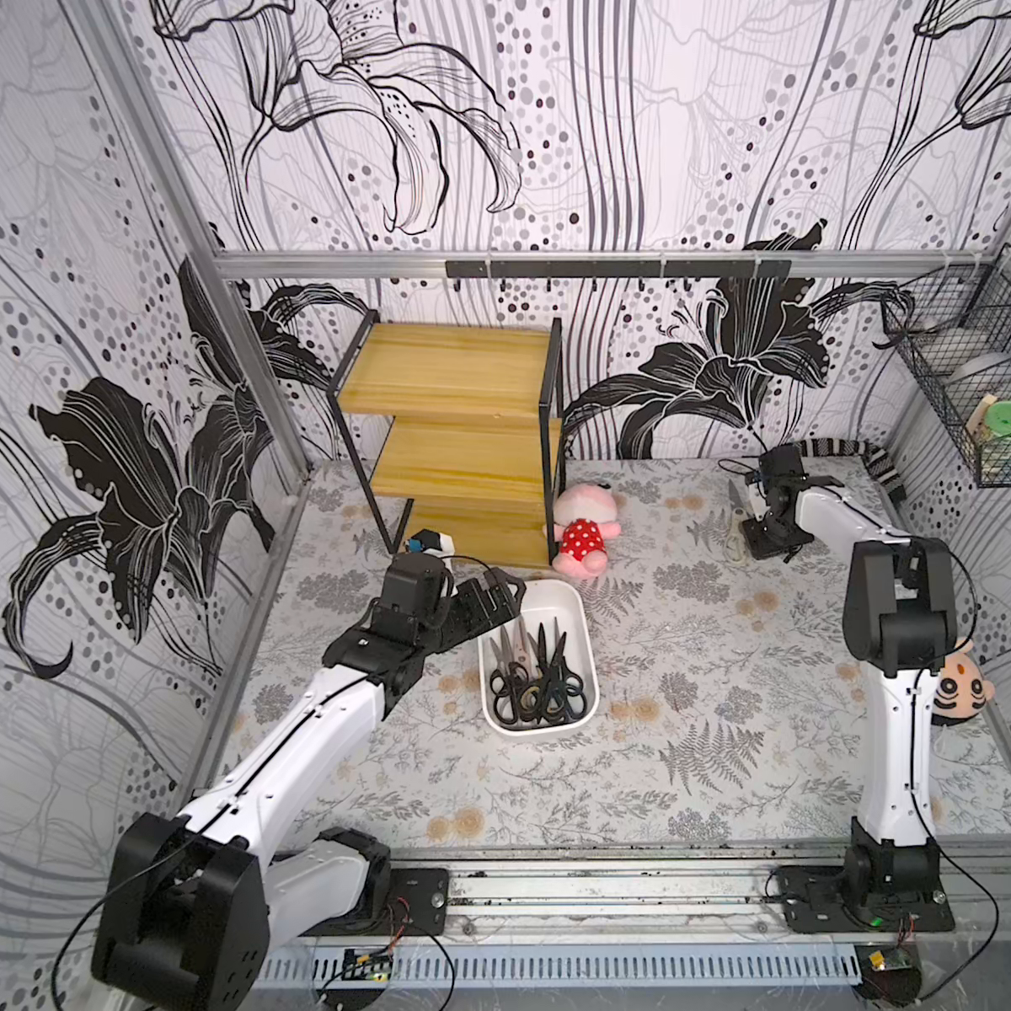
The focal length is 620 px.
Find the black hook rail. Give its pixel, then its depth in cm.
(453, 268), 92.7 cm
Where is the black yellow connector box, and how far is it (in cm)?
(888, 971), 72.2 cm
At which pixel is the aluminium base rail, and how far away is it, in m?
(1010, 897), 0.752 m
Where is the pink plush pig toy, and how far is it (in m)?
(585, 514), 1.072 m
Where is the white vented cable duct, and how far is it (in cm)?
(309, 968), 71.7 cm
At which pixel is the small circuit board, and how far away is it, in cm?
(377, 967), 73.9 cm
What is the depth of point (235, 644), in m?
1.04
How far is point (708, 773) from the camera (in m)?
0.85
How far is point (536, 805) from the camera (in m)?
0.83
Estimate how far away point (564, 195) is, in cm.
88.3
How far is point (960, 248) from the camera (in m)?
0.95
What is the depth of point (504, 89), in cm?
78.0
